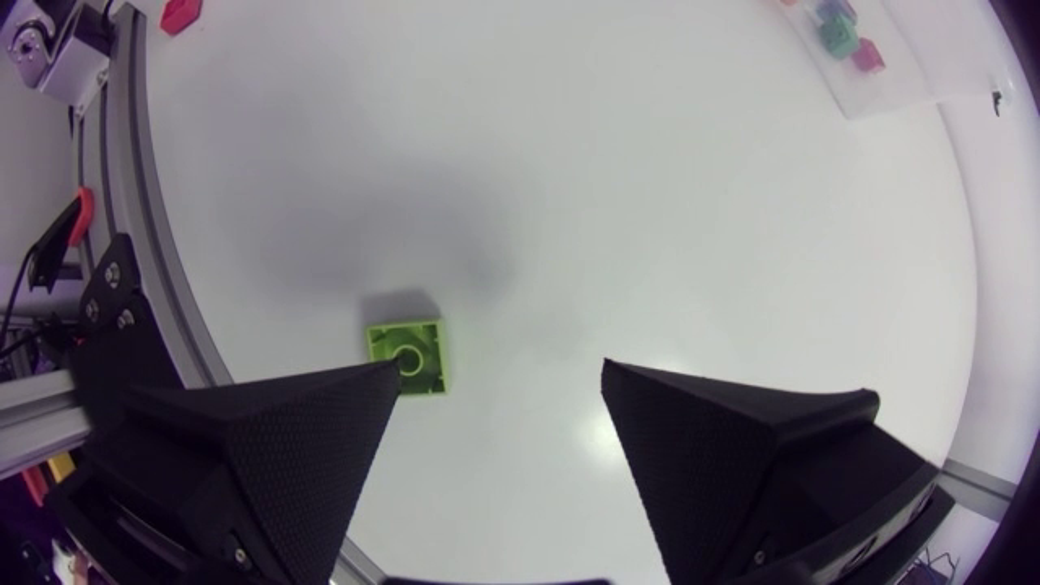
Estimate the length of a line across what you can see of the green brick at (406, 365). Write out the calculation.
Physical size: about 3.1 cm
Edges: (402, 323), (409, 395)
Size in pixels = sqrt((409 - 402)^2 + (395 - 323)^2) = 72 px
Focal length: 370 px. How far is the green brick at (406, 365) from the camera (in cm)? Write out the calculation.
Depth = focal length * physical size / size in pixels = 370 * 3.1 / 72 = 15.9 cm
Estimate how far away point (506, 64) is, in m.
0.17
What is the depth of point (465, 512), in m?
0.17
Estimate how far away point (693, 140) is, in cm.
17.4
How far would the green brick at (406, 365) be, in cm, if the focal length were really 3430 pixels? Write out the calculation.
Depth = focal length * physical size / size in pixels = 3430 * 3.1 / 72 = 147.7 cm
